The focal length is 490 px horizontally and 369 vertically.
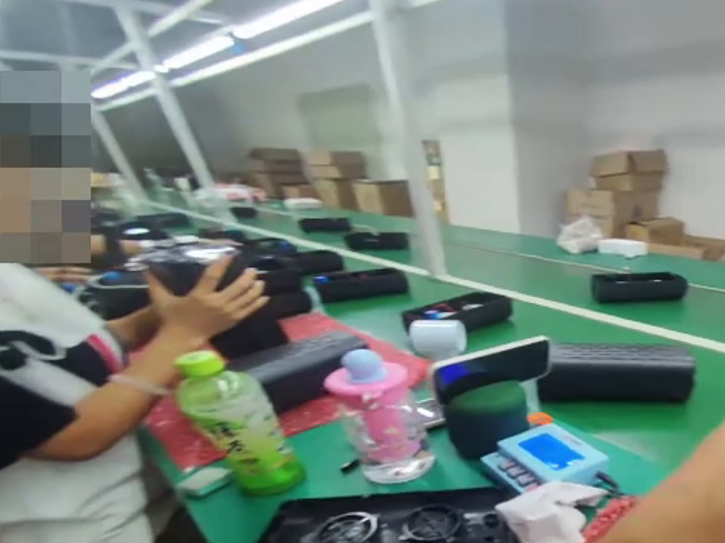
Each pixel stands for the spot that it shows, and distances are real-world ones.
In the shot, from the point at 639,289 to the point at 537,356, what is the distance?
72.9cm

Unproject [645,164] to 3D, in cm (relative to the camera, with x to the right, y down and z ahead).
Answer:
(201.0, -113.5, 357.5)

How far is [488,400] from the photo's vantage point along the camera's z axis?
0.510 m

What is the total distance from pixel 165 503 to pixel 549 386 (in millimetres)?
610

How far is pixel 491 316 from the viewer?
1.040m

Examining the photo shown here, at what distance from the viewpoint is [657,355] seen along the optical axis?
0.600 metres

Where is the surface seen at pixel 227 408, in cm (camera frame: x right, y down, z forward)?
(-12.5, 17.0, 51.3)

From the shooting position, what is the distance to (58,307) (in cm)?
88.1

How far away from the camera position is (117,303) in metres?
1.425

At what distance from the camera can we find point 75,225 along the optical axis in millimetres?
747

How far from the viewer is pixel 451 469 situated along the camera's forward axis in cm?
51.6

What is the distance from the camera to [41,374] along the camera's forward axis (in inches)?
28.82

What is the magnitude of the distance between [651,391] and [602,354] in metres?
0.140

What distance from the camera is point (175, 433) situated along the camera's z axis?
760mm

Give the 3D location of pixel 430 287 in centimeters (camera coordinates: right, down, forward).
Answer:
(17.0, 4.5, 141.4)

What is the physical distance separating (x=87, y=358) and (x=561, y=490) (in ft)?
2.228
